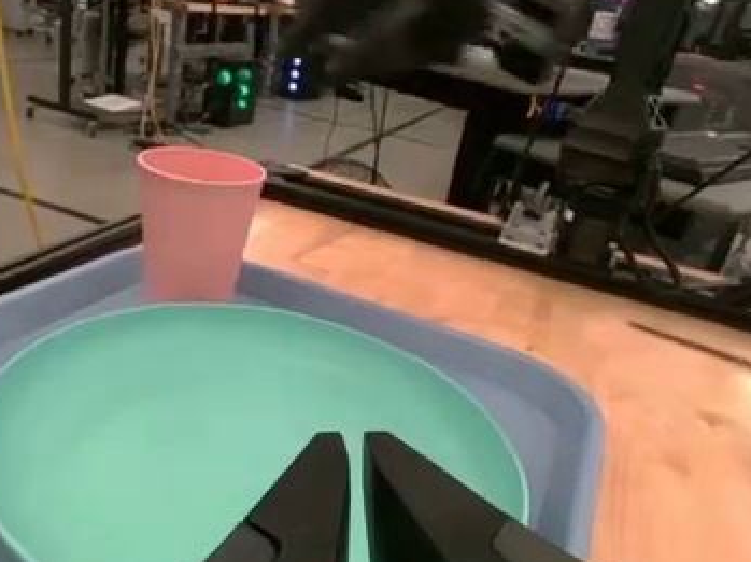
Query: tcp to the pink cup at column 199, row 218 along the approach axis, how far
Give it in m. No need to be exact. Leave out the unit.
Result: 0.35
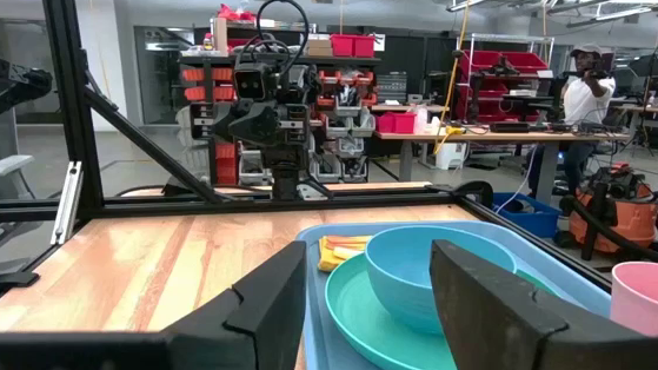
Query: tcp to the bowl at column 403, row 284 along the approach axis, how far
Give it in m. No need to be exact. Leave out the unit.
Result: 0.19
